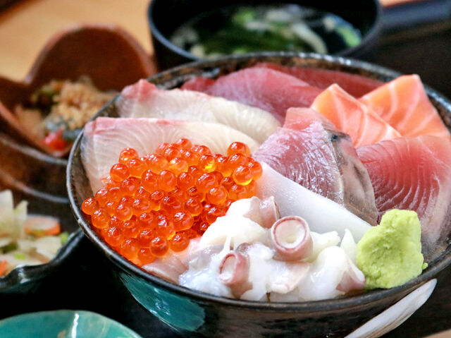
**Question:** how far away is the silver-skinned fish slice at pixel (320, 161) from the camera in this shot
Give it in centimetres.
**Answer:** Around 30.0 cm.

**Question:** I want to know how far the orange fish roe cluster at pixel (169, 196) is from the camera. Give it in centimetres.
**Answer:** It's roughly 29.4 cm from the lens.

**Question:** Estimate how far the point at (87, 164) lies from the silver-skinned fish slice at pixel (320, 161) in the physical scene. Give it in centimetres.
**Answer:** Straight line: 9.4 cm.

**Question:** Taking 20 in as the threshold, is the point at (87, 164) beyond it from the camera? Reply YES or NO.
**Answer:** NO

